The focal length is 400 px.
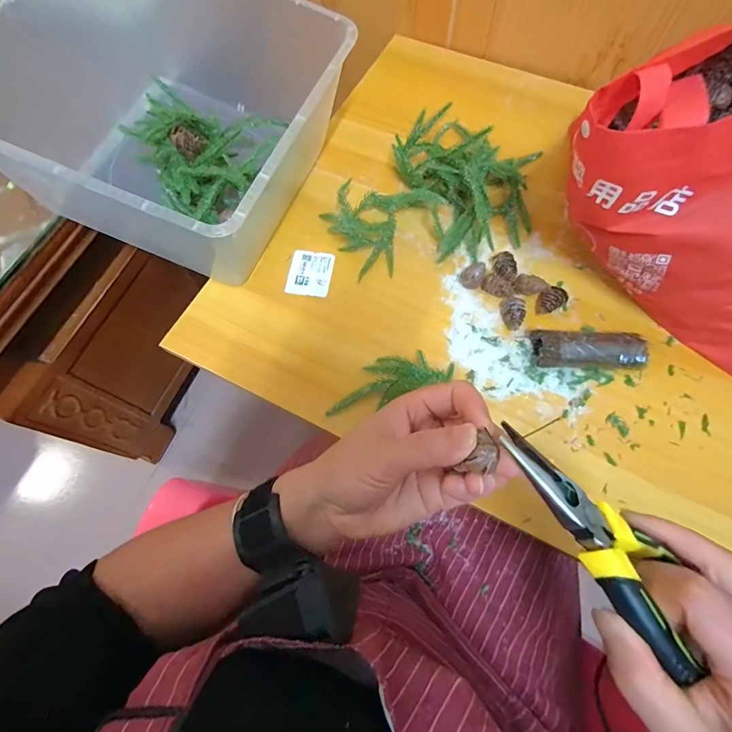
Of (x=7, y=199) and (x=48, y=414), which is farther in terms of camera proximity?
(x=48, y=414)

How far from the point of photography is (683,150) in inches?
10.93

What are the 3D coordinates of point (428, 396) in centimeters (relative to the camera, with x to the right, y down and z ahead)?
(3.6, 1.8, 23.1)

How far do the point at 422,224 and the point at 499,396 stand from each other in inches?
9.22

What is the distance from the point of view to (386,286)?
459 mm

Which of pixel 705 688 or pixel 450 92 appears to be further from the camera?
pixel 450 92

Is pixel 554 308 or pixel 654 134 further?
pixel 554 308

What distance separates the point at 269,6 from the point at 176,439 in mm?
834

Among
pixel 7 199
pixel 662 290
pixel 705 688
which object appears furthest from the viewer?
pixel 7 199

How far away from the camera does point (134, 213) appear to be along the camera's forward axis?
0.560 metres

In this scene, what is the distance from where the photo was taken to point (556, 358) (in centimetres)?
40.3

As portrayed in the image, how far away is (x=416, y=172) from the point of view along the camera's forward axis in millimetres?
493

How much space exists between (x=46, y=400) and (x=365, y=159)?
56.1 cm

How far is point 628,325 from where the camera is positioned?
0.438 meters

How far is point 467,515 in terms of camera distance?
1.416 feet

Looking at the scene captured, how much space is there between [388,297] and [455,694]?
0.346 metres

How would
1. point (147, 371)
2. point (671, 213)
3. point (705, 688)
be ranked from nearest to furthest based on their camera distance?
point (705, 688) → point (671, 213) → point (147, 371)

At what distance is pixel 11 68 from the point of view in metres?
0.401

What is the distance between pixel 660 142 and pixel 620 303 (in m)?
0.211

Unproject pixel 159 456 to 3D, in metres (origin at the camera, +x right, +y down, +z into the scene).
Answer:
(-0.452, 0.199, 0.886)

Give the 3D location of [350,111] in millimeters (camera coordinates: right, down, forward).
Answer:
(-22, -365, 581)

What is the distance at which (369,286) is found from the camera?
0.460 m

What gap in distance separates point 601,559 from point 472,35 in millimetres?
712
